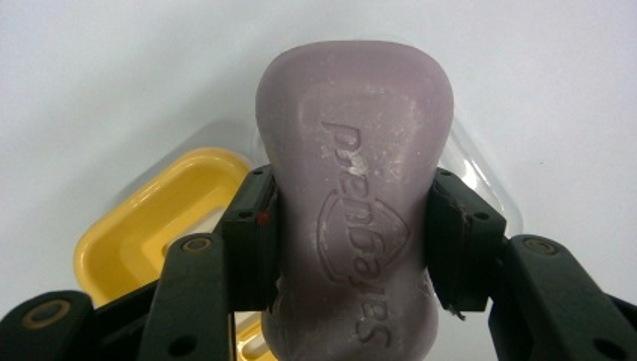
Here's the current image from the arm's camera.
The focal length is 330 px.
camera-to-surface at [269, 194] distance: 3 inches
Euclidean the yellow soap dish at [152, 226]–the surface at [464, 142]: 7 inches
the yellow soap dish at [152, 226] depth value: 7 inches
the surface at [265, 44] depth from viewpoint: 7 inches
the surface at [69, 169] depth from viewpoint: 7 inches
